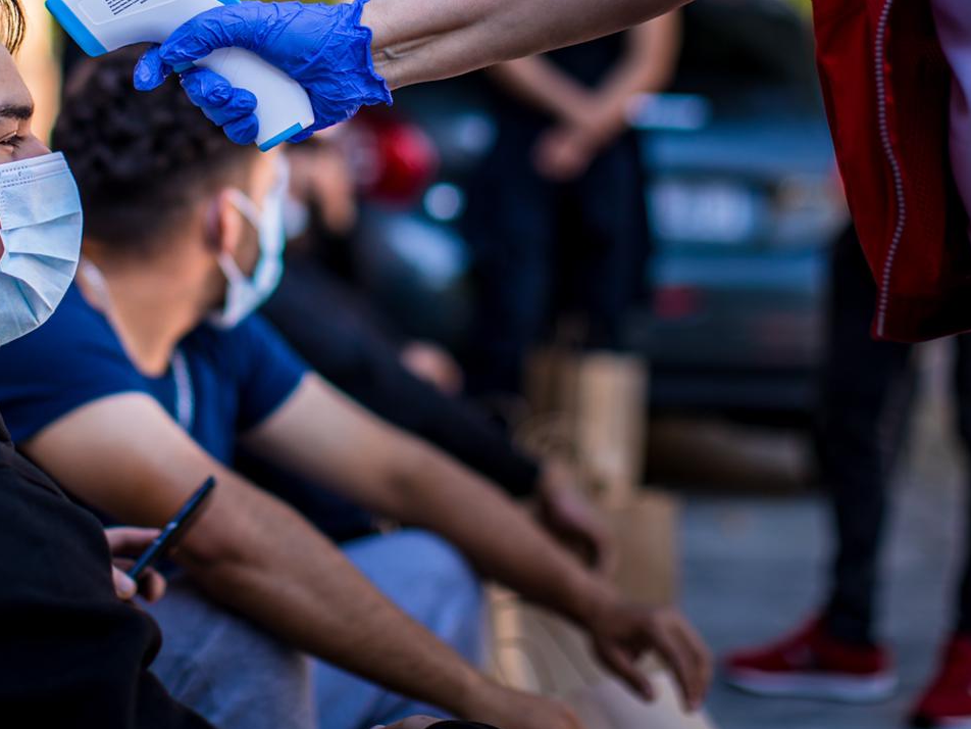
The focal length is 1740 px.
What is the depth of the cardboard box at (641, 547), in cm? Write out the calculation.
Endpoints: (644, 488), (648, 603)
Actual size: about 24.0 cm
Size in the image = sqrt((648 - 644)^2 + (603 - 488)^2) = 115 px
Distance = focal length * actual size / size in the image = 1740 * 24.0 / 115 = 363.1 cm
